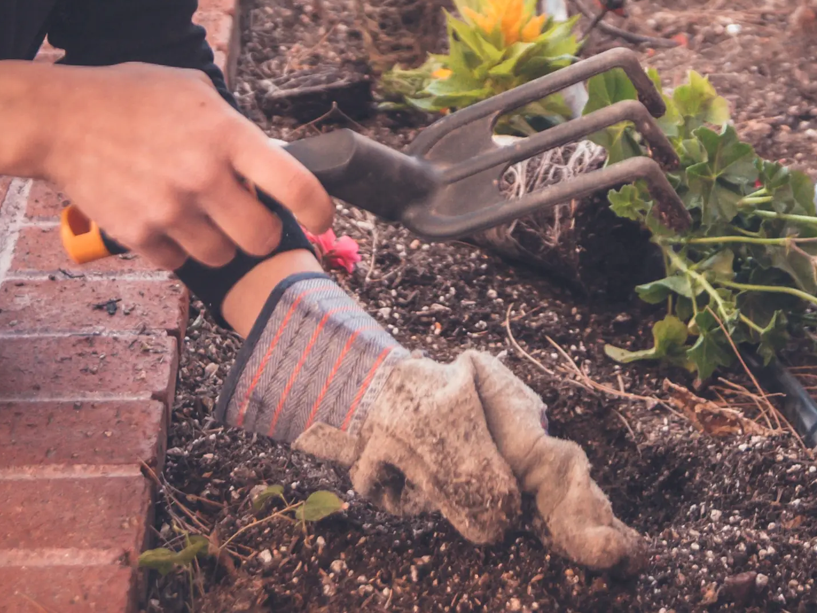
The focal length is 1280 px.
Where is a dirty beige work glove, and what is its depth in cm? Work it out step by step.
Pixel: (416, 423)
Endpoints: (251, 337), (637, 542)
Apparent size = sqrt((637 - 251)^2 + (542 - 337)^2) = 437 px
Actual size ≈ 20.7 cm
Depth = focal length * actual size / apparent size = 1280 * 20.7 / 437 = 60.6 cm
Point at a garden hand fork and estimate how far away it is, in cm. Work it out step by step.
Pixel: (470, 163)
Endpoints: (65, 233), (659, 132)
Apparent size = sqrt((659 - 65)^2 + (233 - 132)^2) = 603 px
Actual size ≈ 28.6 cm
Depth = focal length * actual size / apparent size = 1280 * 28.6 / 603 = 60.7 cm
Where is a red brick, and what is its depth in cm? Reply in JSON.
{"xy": [55, 433], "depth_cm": 67.9}
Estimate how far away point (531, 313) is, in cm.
82.1
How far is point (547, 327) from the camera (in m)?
0.81
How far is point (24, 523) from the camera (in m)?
0.64
